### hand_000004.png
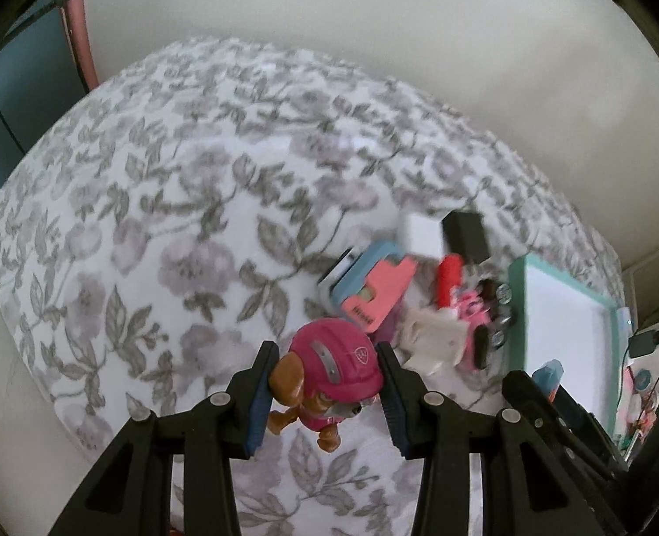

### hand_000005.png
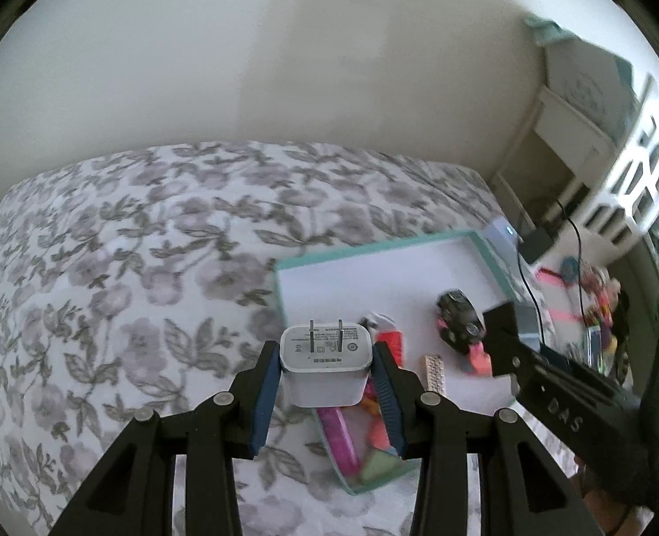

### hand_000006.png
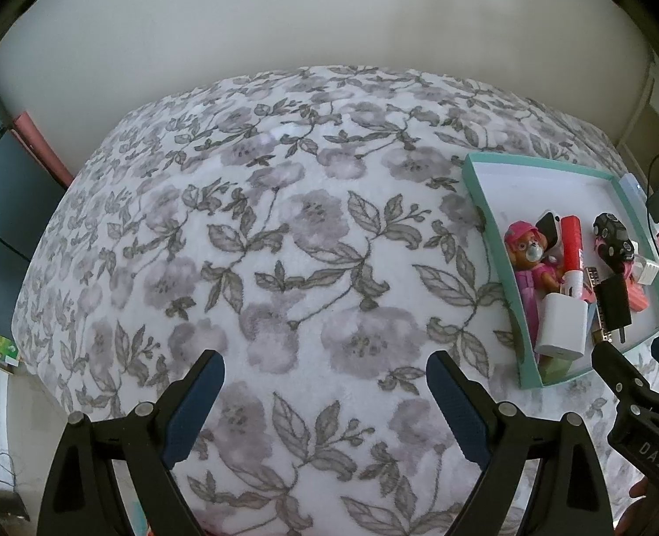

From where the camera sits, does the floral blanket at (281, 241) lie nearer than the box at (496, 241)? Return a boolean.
false
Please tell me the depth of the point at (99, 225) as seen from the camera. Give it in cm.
31.0 centimeters
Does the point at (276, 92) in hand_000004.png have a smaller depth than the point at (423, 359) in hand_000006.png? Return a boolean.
false
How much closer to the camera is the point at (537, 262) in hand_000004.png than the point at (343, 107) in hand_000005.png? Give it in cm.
19.6 centimeters
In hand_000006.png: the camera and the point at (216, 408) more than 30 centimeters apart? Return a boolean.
false
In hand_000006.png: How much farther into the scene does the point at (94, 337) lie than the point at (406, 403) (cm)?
5.3 centimeters
